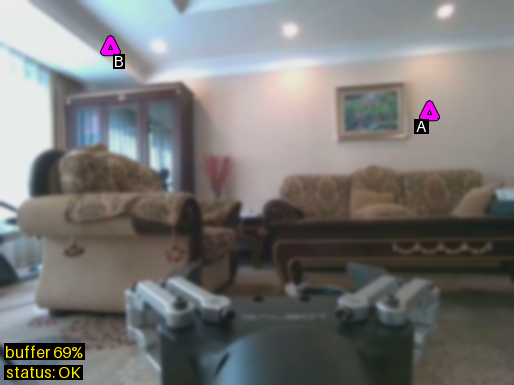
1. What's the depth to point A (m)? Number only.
3.60
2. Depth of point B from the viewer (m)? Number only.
3.54
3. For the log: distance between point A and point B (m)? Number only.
3.71
